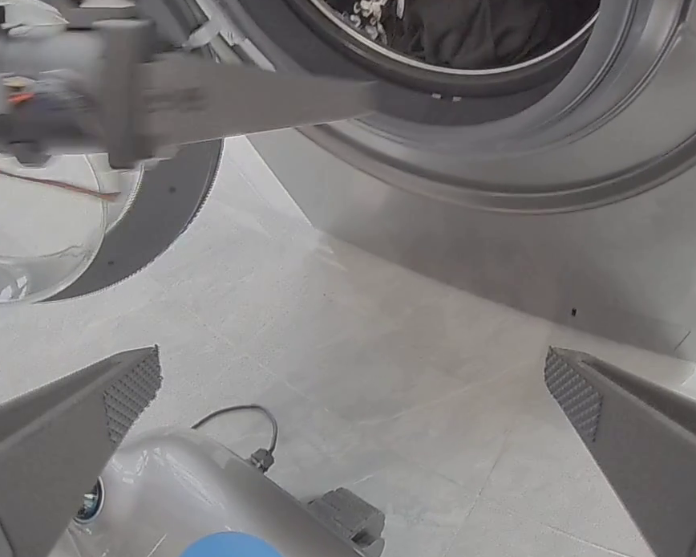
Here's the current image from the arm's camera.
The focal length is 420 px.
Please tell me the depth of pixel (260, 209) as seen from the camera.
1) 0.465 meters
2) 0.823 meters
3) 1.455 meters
2)
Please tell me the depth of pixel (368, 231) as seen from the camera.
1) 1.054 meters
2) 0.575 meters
2)
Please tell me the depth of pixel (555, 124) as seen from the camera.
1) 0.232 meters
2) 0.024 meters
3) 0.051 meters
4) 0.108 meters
1)
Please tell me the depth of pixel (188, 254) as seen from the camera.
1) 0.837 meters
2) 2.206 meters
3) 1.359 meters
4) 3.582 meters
1)
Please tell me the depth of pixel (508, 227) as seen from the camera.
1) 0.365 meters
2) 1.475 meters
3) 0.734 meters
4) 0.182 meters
1)
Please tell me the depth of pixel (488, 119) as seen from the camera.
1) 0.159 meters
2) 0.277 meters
2)
